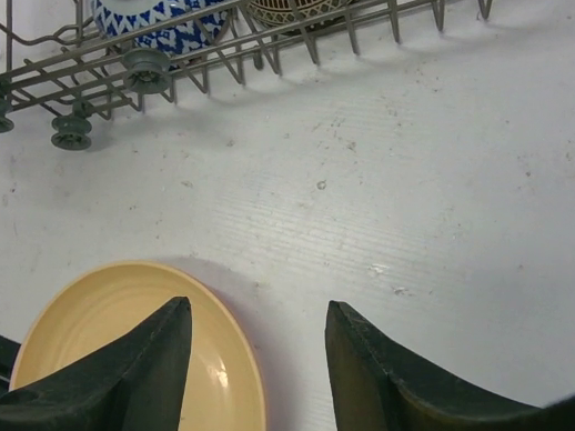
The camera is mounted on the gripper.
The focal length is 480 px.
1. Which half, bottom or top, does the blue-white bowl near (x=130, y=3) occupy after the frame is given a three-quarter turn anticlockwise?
Top.
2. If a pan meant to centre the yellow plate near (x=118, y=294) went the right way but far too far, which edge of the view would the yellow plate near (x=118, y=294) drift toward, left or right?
Right.
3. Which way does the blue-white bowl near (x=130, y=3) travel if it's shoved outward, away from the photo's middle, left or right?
Left.
